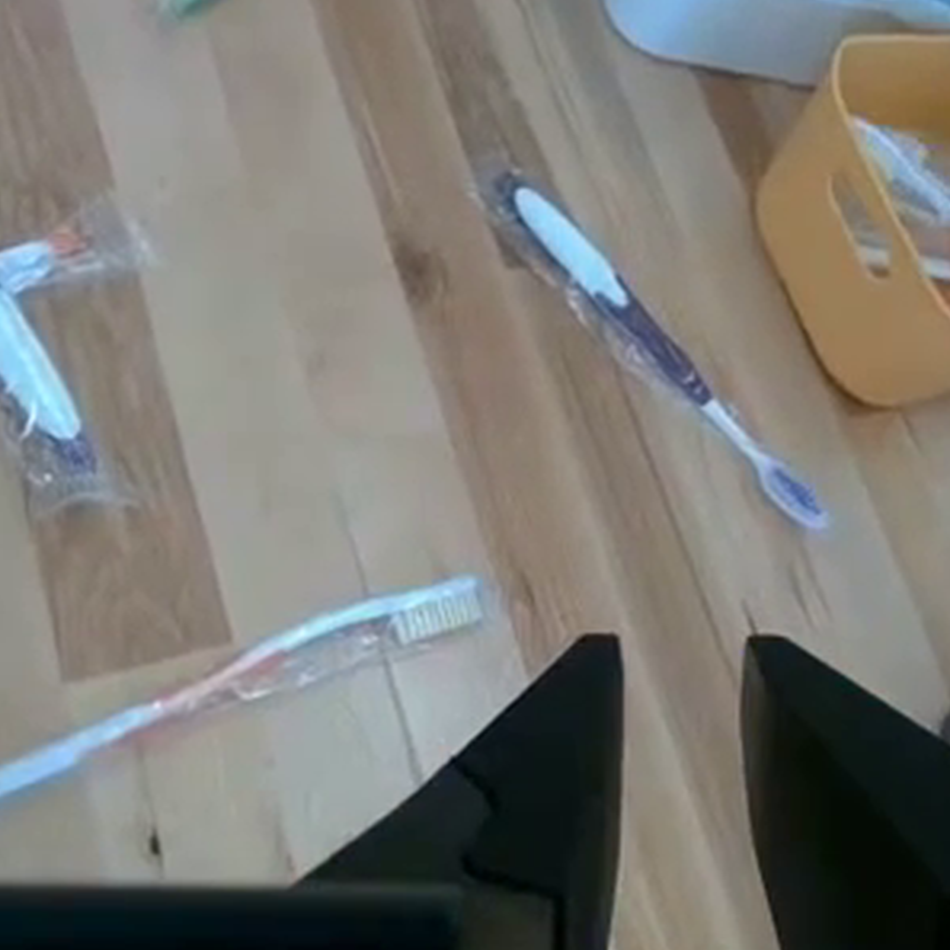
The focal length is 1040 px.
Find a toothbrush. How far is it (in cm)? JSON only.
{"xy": [574, 254], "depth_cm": 40.3}
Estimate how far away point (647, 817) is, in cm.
34.3
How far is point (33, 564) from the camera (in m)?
0.29
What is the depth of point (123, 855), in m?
0.28
